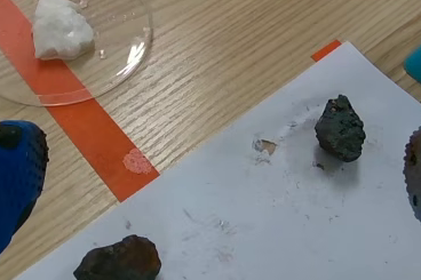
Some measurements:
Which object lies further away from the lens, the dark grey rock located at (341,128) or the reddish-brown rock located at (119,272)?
dark grey rock
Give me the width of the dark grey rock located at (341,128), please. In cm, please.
1.8
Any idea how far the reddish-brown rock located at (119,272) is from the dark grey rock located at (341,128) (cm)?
10.1
